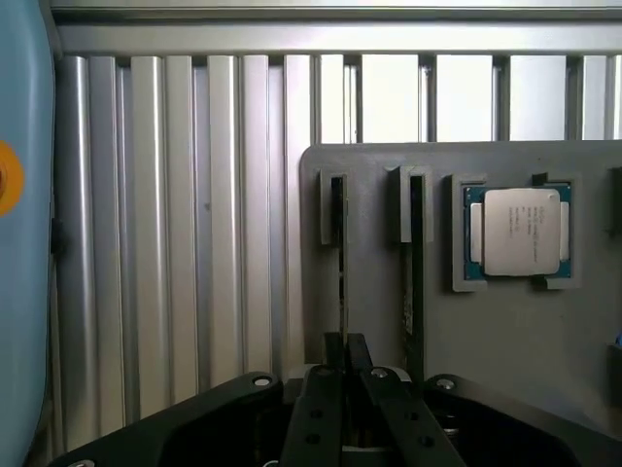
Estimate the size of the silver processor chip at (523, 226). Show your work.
Real size ≈ 4.2 cm
Endpoints: (523, 189), (523, 275)
Apparent size = 275 − 189 = 86 px
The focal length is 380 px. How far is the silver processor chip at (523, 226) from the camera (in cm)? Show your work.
Depth = focal length × real size ÷ apparent size = 380 × 4.2 ÷ 86 = 18.6 cm
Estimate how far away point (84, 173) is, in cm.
20.1
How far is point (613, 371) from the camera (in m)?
0.20
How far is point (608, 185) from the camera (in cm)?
19.6
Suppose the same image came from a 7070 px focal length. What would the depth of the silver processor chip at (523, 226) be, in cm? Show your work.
Depth = focal length × real size ÷ apparent size = 7070 × 4.2 ÷ 86 = 345.3 cm
